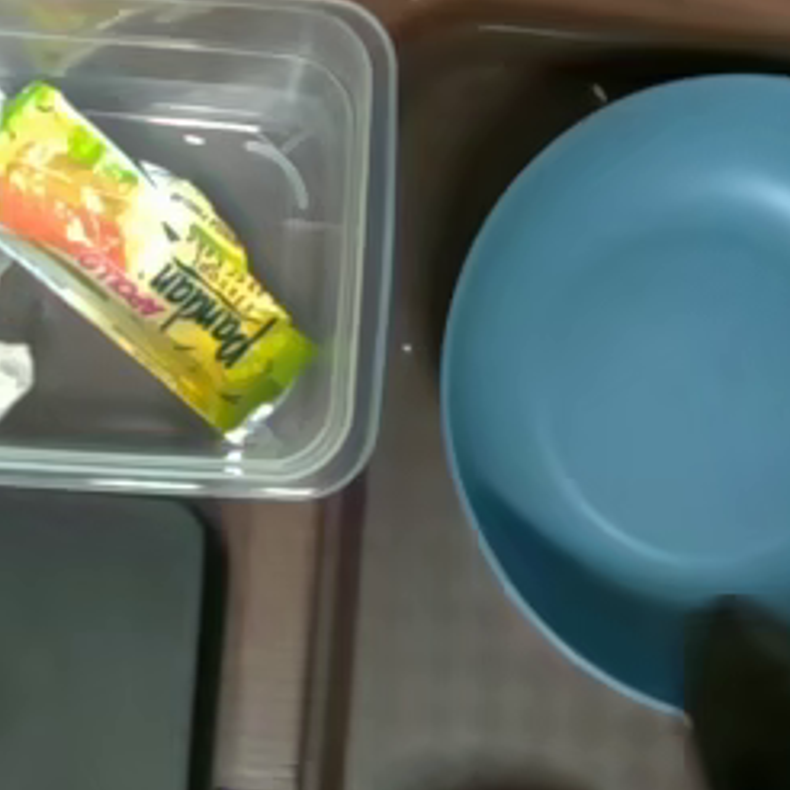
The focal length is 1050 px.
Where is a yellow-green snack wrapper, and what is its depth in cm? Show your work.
Pixel: (91, 216)
Opposite edges: (88, 312), (191, 185)
Size in pixels = √((191 − 88)² + (312 − 185)²) = 164 px
Physical size ≈ 5.5 cm
Distance = focal length × physical size / size in pixels = 1050 × 5.5 / 164 = 35.2 cm
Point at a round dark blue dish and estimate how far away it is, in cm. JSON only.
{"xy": [756, 306], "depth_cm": 37.1}
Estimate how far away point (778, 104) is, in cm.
36.3
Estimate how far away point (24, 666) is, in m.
0.349
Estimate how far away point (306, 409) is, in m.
0.357
